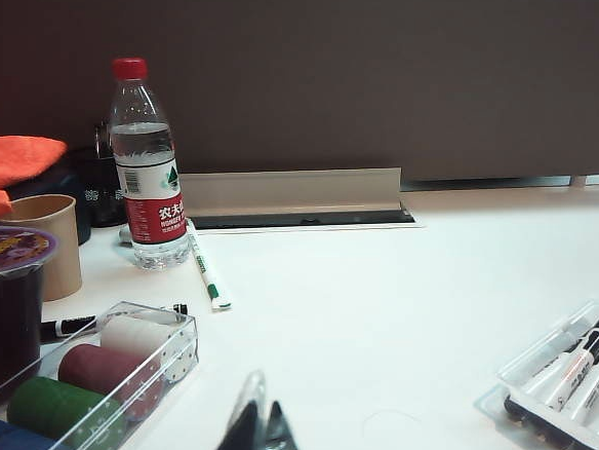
3D distance between point (x=262, y=181) and the green-tipped pen at pixel (x=208, y=268) ... 23.0 centimeters
depth at the green-tipped pen at pixel (x=208, y=268) ... 52.2 centimeters
direct distance point (x=134, y=95)–point (x=84, y=403) ... 30.0 centimeters
farther of point (x=84, y=403) and point (x=388, y=164) ... point (x=388, y=164)
farther from viewpoint point (x=134, y=95) vs point (x=262, y=181) ... point (x=262, y=181)
measured depth of point (x=196, y=366) ... 37.3 centimeters
point (x=115, y=335) z distance from camera ... 35.5 centimeters
sensor-to-point (x=244, y=60) distance ... 66.1 centimeters
